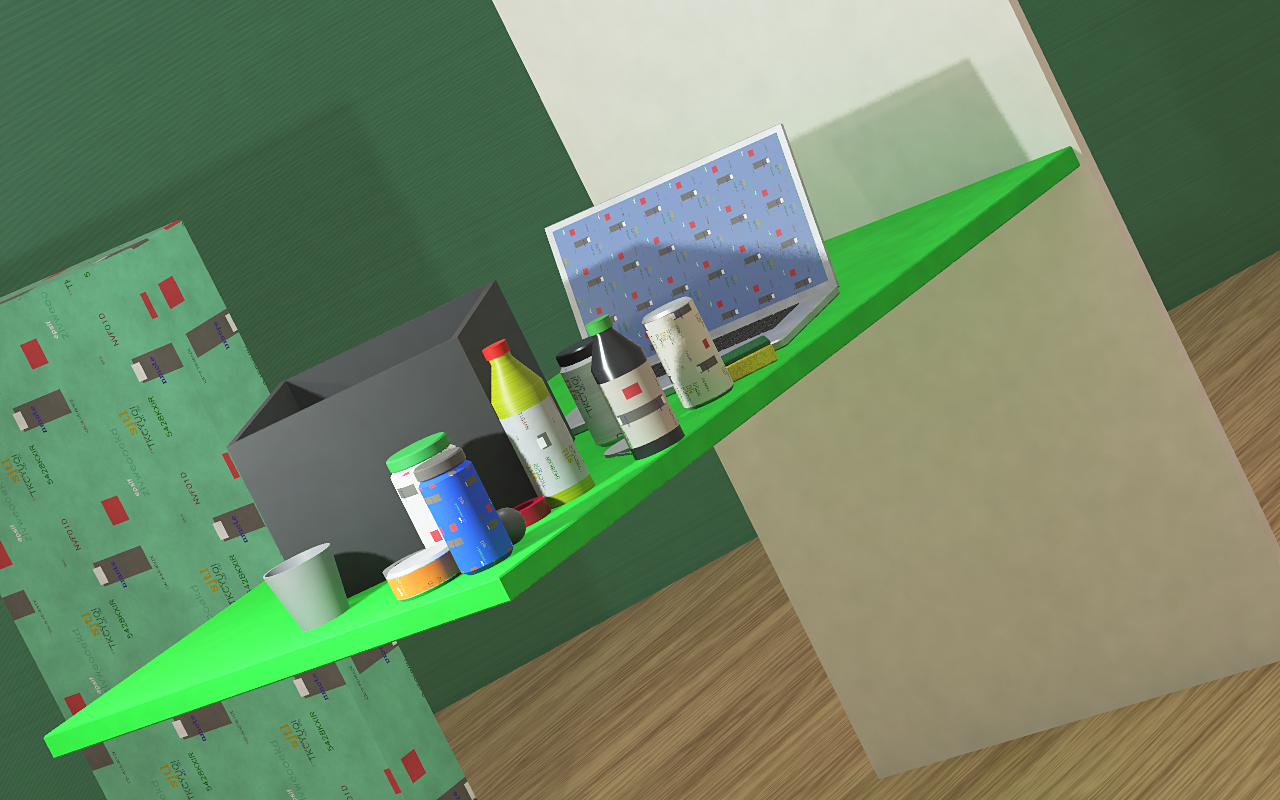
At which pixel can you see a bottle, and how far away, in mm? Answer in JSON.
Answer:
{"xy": [632, 391], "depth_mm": 5521}

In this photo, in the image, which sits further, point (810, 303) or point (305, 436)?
point (810, 303)

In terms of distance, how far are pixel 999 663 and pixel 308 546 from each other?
144.9cm

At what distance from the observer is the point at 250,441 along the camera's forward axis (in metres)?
5.568

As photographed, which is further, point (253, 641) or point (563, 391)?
point (563, 391)

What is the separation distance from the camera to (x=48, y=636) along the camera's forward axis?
7.246 metres

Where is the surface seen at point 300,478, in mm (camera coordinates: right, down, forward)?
(-392, 91, 5572)

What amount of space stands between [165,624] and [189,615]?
0.052 metres

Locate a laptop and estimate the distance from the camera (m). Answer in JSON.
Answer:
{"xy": [702, 250], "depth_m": 6.133}

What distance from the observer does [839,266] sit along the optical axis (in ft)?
20.636

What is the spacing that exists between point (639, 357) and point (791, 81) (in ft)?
3.581

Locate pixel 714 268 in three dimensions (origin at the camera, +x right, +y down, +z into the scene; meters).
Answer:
(0.094, -0.167, 6.126)

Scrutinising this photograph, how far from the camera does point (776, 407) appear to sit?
6.750m

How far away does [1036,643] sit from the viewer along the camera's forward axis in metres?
6.673

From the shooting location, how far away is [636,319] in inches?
243.07

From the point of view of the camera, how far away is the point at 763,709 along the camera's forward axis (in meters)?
7.699

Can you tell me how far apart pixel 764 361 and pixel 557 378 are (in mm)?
833

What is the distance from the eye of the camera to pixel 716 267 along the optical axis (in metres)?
6.125

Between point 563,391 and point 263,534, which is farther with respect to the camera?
point 263,534
